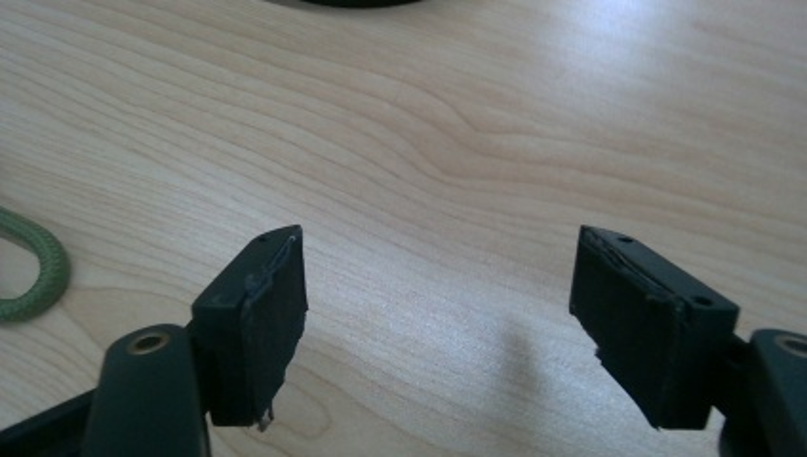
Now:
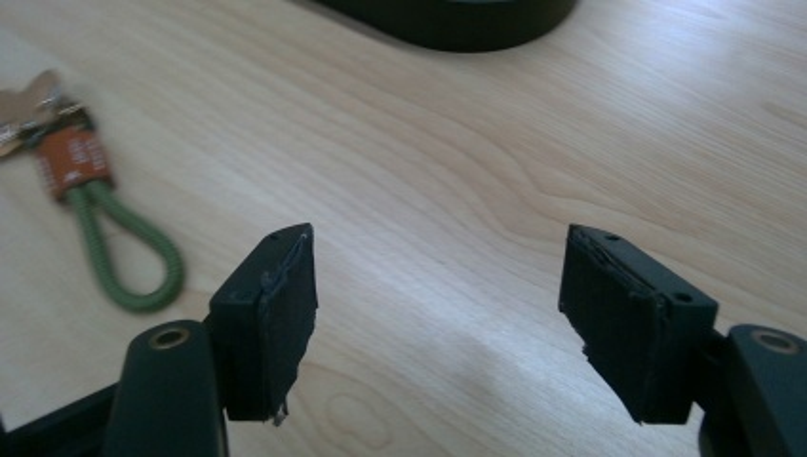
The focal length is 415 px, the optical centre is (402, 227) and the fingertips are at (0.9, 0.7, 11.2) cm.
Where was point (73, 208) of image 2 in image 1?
out of view
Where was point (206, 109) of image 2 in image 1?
[96, 92]
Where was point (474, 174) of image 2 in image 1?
[402, 122]
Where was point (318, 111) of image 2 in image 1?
[225, 80]
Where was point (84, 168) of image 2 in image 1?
out of view
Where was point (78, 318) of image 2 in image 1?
out of view
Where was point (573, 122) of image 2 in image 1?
[505, 61]
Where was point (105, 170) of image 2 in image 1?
out of view
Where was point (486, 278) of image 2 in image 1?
[428, 228]
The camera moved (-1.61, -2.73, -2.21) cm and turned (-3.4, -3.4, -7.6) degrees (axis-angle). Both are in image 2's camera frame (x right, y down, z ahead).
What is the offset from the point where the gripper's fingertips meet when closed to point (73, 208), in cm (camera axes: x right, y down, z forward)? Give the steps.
In image 1: out of view, so can't triangulate
Depth by eye ≈ 17.1 cm
Right of the camera = (x − centre x) × depth ÷ focal length = (73 − 402) × 17.1 ÷ 415 = -13.6 cm
Down from the camera = (y − centre y) × depth ÷ focal length = (208 − 227) × 17.1 ÷ 415 = -0.8 cm
Offset = (right, down, depth) − fingertips = (-13.6, -0.8, 17.1) − (0.9, 0.7, 11.2) = (-14.5, -1.5, 5.9) cm
Between the fingers? no
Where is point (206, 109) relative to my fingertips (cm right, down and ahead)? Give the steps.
In image 1: (96, 92)
Lens distortion: small
With the camera's turn undone = (96, 92) rotated by (3.4, 3.4, 7.6) degrees = (147, 33)
Shift in y = 33 − 109 = -76 px
Pixels from centre = 33 − 227 = -194 px
Depth = (focal length × move down − pixels from centre × move ahead) ÷ shift = (415 × (-2.73) − (-194) × (-2.21)) ÷ (-76) = (-1132.95 − 428.74) ÷ (-76) = -1561.69 ÷ (-76) = 20.5 cm
Right of the camera = (x − centre x) × depth ÷ focal length = (206 − 402) × 20.5 ÷ 415 = -9.7 cm
Down from the camera = (y − centre y) × depth ÷ focal length = (109 − 227) × 20.5 ÷ 415 = -5.8 cm
Offset = (right, down, depth) − fingertips = (-9.7, -5.8, 20.5) − (0.9, 0.7, 11.2) = (-10.6, -6.5, 9.3) cm
Between the fingers? no
